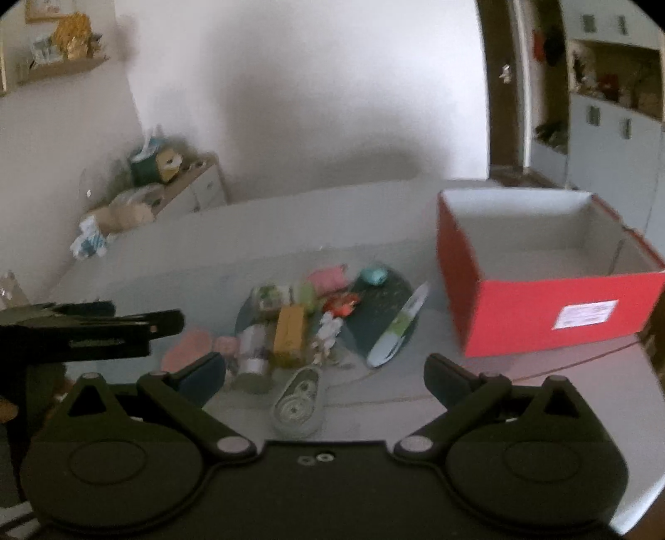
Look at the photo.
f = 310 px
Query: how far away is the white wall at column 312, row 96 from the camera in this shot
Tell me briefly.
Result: About 40.2 in.
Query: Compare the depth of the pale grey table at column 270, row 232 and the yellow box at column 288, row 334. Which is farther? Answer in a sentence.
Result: The pale grey table, it's more distant.
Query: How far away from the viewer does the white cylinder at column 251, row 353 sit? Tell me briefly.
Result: Depth: 11.5 in.
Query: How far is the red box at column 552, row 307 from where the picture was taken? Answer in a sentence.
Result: It's 8.4 in away.
